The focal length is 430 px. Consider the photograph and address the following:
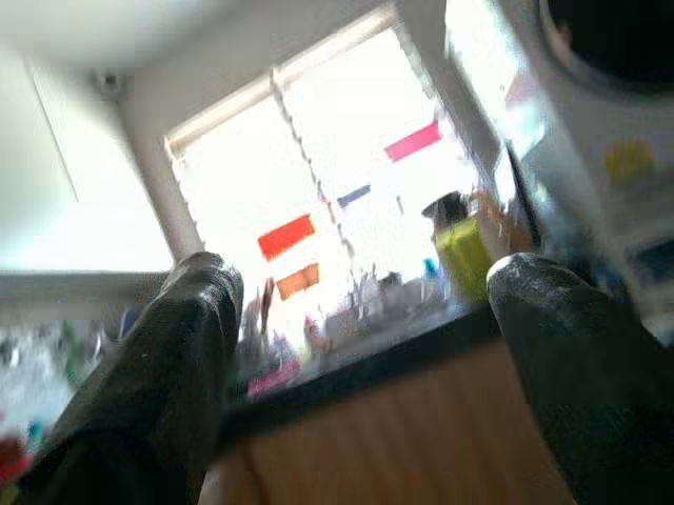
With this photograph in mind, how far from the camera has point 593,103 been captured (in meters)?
0.929

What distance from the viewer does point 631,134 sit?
0.907 metres

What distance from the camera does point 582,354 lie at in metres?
0.068

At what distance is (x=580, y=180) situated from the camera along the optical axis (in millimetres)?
968

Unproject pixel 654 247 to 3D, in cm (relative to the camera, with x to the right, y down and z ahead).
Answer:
(67.0, -0.2, 90.9)

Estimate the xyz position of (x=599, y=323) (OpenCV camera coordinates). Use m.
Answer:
(0.042, 0.012, 0.070)

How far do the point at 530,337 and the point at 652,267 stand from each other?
1.039 m

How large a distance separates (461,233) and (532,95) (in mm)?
392

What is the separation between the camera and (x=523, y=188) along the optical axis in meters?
1.174

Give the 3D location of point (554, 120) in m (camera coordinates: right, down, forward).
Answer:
(0.493, -0.297, 0.986)

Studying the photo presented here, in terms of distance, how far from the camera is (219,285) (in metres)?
0.091

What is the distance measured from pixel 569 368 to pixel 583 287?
0.055ft

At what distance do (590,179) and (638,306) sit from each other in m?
0.304

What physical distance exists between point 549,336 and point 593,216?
3.434 feet

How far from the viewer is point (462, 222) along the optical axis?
1211 mm

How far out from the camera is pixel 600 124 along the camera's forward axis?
92.3 cm

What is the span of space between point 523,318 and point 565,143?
1.042 m

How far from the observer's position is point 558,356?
73 mm
